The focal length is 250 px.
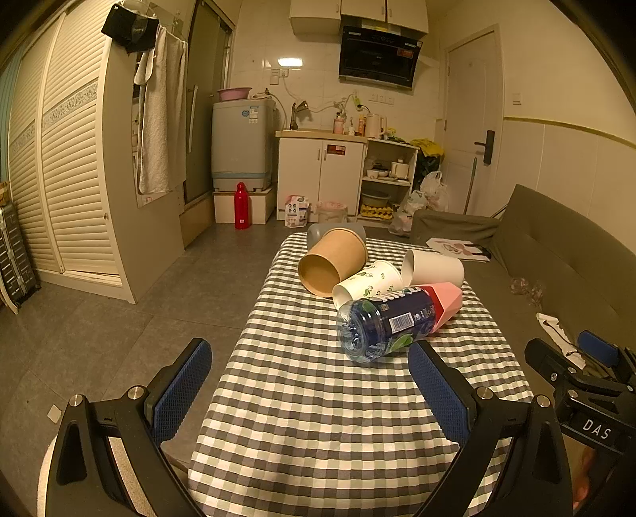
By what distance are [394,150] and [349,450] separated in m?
2.320

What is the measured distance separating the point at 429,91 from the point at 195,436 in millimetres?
2995

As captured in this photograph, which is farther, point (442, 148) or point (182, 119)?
point (442, 148)

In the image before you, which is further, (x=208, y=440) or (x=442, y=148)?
(x=442, y=148)

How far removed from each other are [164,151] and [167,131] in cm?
14.3

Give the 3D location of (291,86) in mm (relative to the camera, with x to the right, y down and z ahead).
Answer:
(-170, -1773, 1813)

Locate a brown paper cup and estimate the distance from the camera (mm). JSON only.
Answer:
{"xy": [332, 263], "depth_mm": 329}

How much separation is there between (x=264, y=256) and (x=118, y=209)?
93.5 cm

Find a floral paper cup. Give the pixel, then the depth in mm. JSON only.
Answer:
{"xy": [368, 282], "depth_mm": 303}

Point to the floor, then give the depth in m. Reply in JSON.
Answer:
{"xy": [119, 318], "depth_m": 0.898}

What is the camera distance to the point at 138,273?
1.025 metres

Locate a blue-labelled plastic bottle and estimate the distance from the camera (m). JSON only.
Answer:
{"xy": [384, 324], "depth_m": 0.232}

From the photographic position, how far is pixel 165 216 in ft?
4.016

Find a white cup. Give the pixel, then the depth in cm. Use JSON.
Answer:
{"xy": [433, 269], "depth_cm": 35.2}

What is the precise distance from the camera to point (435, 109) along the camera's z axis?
5.869 feet

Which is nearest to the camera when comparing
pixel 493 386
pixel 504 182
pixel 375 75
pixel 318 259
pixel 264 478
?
pixel 264 478

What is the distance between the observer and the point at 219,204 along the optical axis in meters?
1.920

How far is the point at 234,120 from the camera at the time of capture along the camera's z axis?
1564 mm

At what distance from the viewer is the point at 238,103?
150.2 cm

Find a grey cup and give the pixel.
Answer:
(318, 231)

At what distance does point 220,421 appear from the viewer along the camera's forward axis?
18.1cm

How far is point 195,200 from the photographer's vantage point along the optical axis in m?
1.672

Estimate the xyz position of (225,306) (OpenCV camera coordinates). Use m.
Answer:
(-0.388, 0.157, 1.085)
